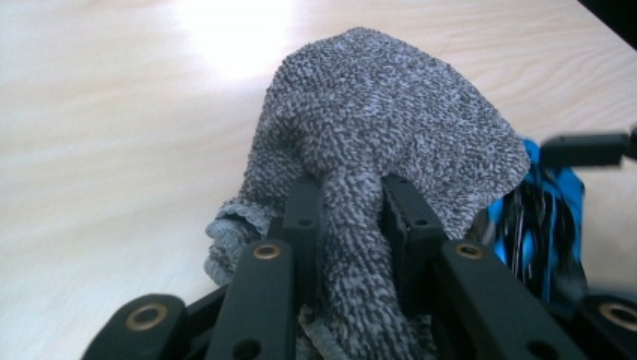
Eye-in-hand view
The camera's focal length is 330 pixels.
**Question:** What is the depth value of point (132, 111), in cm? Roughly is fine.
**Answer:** That's 18 cm.

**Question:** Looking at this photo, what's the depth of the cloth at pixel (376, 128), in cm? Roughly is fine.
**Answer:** Its depth is about 9 cm.

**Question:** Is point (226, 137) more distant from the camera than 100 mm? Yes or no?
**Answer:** yes

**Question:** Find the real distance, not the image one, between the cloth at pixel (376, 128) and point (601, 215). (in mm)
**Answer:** I get 250 mm.

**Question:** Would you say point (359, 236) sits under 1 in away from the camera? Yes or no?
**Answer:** no

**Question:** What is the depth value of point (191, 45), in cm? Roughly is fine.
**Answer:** I'd say 22 cm.

